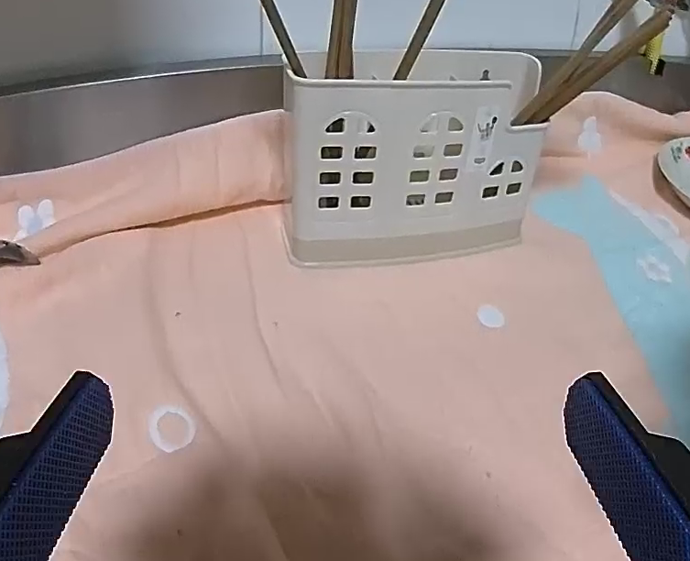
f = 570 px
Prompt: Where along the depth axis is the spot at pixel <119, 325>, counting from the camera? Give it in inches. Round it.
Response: Roughly 14 in

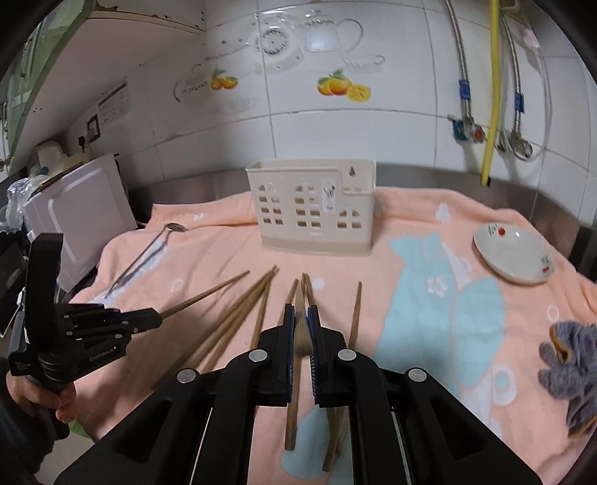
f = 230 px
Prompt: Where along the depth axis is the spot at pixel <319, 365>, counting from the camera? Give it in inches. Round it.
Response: Roughly 3 in

